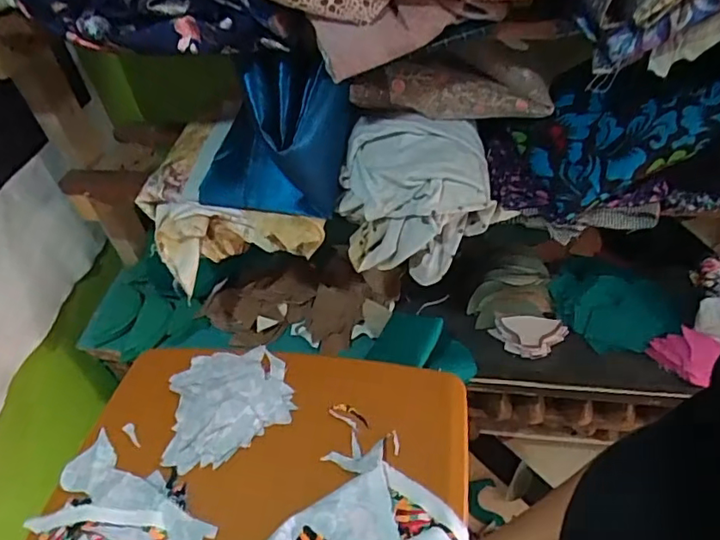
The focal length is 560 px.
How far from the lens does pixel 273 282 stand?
3.259 feet

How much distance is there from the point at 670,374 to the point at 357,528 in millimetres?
510

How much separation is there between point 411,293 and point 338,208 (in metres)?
0.266

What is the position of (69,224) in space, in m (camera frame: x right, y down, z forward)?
(-0.524, -0.082, 1.032)

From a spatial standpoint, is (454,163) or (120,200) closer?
(454,163)

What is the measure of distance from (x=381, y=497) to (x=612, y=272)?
0.579 meters

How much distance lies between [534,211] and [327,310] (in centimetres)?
39.4

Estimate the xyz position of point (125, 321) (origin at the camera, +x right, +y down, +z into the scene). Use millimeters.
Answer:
(-410, 90, 997)

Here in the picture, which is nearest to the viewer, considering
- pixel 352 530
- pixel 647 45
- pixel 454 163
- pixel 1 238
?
pixel 647 45

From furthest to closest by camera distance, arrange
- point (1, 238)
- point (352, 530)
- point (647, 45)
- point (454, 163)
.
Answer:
1. point (1, 238)
2. point (454, 163)
3. point (352, 530)
4. point (647, 45)

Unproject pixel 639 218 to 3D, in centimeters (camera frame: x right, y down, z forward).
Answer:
(34.5, -6.3, 67.7)

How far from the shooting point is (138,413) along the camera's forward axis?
0.746 meters

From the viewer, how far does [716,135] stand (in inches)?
24.52

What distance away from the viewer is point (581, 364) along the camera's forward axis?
833mm

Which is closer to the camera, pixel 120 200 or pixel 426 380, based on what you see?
pixel 426 380

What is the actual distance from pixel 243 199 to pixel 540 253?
0.531 meters

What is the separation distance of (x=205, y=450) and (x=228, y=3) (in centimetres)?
51.3

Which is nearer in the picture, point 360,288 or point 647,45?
point 647,45

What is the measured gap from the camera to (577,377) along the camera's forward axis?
2.708 ft

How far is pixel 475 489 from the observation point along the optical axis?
52.74 inches

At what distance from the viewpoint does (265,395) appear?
73.2 centimetres

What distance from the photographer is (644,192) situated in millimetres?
655

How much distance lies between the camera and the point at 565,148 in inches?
26.38
